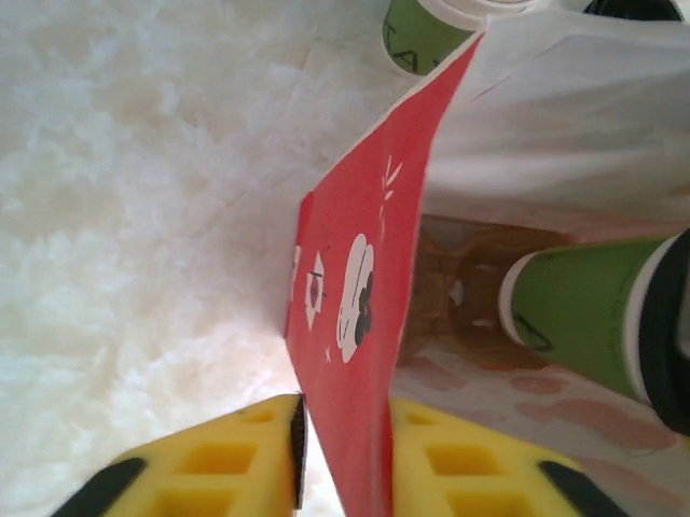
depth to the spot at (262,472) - 6.2 centimeters
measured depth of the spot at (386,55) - 35.0 centimeters
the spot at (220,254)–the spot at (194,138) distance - 9.0 centimeters
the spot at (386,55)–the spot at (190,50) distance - 15.6 centimeters
